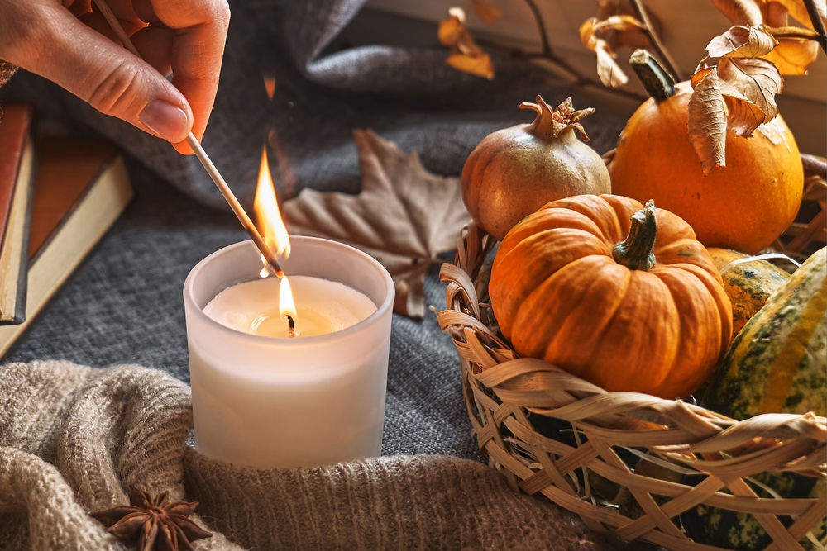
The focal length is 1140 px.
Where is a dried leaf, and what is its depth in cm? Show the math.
Position in the image: (388, 216)
Edge pixels: (305, 188), (454, 246)
Apparent span = √((454 − 305)² + (246 − 188)²) = 160 px
Actual span ≈ 8.7 cm
Distance = focal length × actual span ÷ apparent span = 1140 × 8.7 ÷ 160 = 62.0 cm
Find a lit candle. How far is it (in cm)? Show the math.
Position in the image: (283, 369)
Edge pixels: (263, 156), (290, 466)
Apparent span = √((290 − 263)² + (466 − 156)²) = 311 px
Actual span ≈ 11.6 cm
Distance = focal length × actual span ÷ apparent span = 1140 × 11.6 ÷ 311 = 42.5 cm
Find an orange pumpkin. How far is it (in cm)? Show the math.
Position in the image: (613, 296)
Edge pixels: (499, 249), (729, 342)
Apparent span = √((729 − 499)² + (342 − 249)²) = 248 px
Actual span ≈ 8.7 cm
Distance = focal length × actual span ÷ apparent span = 1140 × 8.7 ÷ 248 = 40.0 cm
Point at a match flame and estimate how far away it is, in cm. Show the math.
Position in the image: (270, 214)
Edge pixels: (261, 148), (268, 273)
Apparent span = √((268 − 261)² + (273 − 148)²) = 125 px
Actual span ≈ 4.9 cm
Distance = focal length × actual span ÷ apparent span = 1140 × 4.9 ÷ 125 = 44.7 cm
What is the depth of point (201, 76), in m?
0.478
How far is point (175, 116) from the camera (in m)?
0.423
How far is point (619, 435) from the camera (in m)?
0.375
